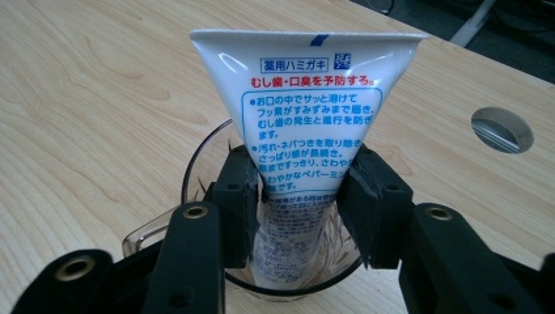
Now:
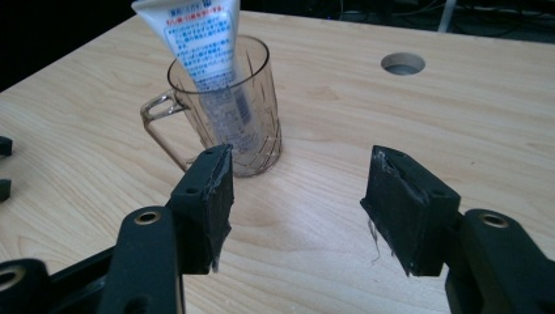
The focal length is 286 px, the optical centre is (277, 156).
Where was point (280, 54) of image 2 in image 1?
hidden
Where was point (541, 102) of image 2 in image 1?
out of view
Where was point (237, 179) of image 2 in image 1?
[262, 300]
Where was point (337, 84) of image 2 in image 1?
[409, 145]
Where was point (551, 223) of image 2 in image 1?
out of view
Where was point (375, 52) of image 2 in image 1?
[462, 99]
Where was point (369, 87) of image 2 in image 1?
[455, 161]
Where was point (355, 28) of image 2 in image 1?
[435, 45]
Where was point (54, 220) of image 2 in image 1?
out of view
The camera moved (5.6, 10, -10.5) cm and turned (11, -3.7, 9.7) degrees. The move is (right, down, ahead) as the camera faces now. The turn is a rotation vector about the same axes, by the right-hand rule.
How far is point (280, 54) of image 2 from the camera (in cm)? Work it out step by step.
In image 1: hidden, so can't triangulate
Estimated depth ≈ 39.9 cm
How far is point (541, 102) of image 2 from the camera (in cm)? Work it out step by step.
In image 1: out of view, so can't triangulate
Estimated depth ≈ 26.7 cm
